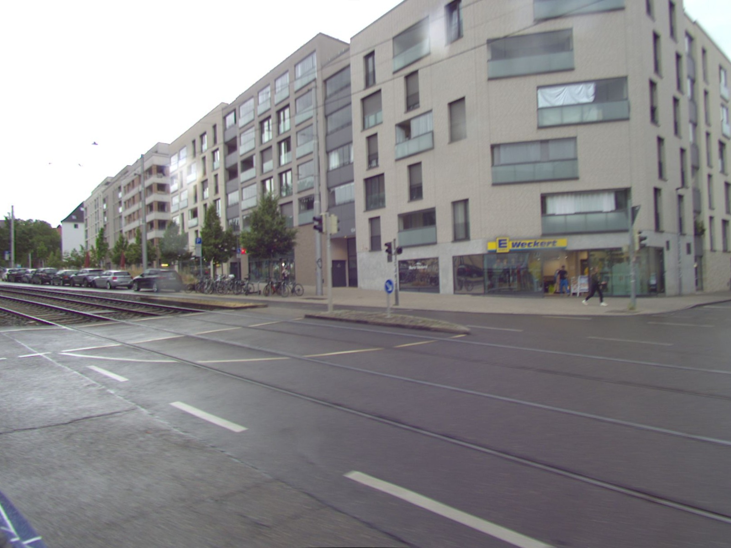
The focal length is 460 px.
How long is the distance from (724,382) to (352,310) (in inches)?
601

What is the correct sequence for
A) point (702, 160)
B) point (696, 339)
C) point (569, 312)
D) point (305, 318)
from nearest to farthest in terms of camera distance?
point (696, 339) < point (305, 318) < point (569, 312) < point (702, 160)

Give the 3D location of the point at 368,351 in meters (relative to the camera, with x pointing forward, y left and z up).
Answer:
(9.19, -0.05, -1.53)

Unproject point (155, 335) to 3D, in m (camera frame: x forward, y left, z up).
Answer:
(11.93, 5.56, -1.57)

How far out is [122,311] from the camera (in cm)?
2073

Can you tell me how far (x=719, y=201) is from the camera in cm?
3305

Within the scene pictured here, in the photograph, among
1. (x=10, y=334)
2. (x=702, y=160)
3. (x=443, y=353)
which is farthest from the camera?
(x=702, y=160)

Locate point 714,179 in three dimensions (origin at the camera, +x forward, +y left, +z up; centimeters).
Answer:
(3233, -2440, 641)

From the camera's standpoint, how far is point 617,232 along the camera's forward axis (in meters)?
24.1

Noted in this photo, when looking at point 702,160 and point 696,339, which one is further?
point 702,160

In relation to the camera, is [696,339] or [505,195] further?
[505,195]

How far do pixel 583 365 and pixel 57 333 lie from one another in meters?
13.1

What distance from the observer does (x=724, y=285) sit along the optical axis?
32.9 meters

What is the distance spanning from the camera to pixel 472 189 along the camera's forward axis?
25896 millimetres

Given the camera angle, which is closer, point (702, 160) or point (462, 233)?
point (462, 233)

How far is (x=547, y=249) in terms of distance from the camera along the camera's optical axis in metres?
24.6

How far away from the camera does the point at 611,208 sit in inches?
965

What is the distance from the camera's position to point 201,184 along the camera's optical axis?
57.2m

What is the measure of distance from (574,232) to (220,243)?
2533 centimetres

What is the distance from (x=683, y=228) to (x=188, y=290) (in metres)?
31.2

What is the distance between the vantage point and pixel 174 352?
31.1 feet

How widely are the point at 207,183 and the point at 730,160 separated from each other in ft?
170

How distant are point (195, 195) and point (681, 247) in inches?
2079
